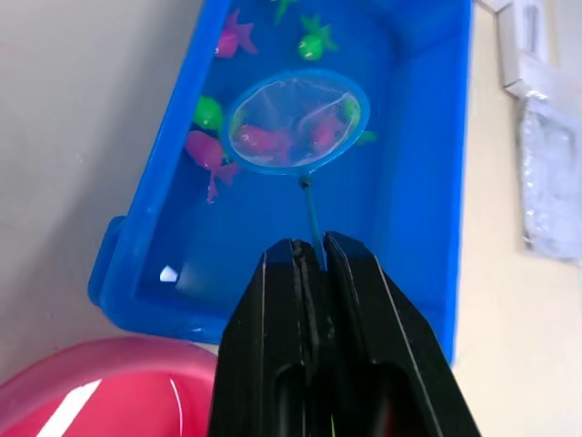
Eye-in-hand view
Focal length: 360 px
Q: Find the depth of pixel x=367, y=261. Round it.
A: 7 cm
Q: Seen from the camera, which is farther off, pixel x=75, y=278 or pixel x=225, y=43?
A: Pixel x=225, y=43
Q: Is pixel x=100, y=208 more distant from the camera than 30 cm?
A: No
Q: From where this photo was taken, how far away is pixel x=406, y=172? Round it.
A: 26 cm
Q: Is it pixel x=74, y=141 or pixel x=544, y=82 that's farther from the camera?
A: Pixel x=544, y=82
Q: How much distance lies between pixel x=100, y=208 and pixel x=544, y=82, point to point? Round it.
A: 53 cm
